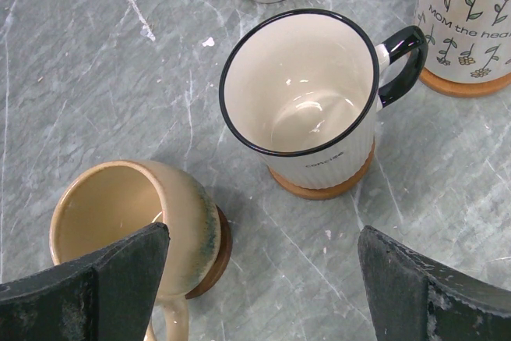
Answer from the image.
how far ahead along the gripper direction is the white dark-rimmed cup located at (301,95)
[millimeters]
125 millimeters.
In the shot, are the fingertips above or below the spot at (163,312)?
Above.
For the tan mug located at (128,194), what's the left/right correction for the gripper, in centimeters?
10.5 centimeters left.
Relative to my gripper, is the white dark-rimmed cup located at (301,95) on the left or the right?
Right.
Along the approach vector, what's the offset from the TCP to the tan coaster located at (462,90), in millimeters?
139 millimeters.
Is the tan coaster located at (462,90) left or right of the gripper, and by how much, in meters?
0.147 meters right.
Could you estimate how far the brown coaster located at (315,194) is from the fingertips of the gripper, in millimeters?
119 millimeters.
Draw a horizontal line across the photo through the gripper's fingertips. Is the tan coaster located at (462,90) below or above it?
Above.
